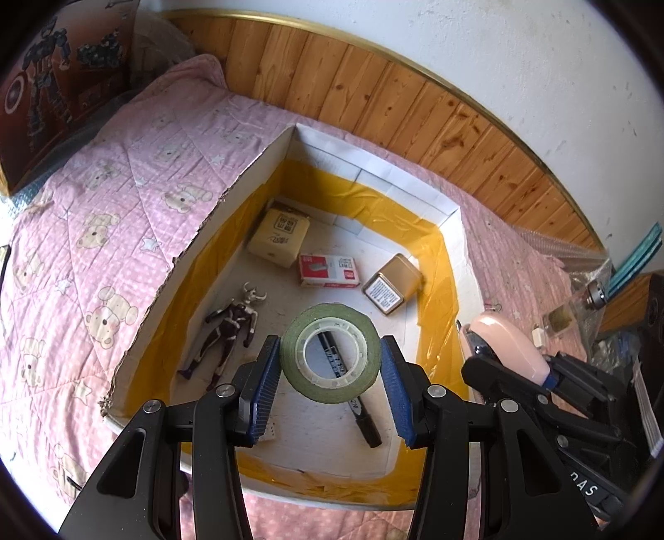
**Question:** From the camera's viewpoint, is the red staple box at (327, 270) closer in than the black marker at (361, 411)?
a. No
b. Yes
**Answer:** a.

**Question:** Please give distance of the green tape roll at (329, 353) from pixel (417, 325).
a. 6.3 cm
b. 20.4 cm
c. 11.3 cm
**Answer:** c.

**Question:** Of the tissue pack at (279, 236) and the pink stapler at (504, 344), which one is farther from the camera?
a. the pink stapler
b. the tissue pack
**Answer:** b.

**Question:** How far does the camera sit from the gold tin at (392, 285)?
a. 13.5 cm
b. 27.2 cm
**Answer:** b.

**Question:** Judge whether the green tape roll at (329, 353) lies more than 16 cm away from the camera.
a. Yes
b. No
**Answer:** a.

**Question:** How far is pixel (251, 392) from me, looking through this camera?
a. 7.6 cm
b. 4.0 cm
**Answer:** a.

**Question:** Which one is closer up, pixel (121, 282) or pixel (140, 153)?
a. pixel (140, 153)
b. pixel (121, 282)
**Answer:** b.

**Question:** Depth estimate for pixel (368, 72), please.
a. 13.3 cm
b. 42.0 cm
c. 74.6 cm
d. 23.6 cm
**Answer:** b.

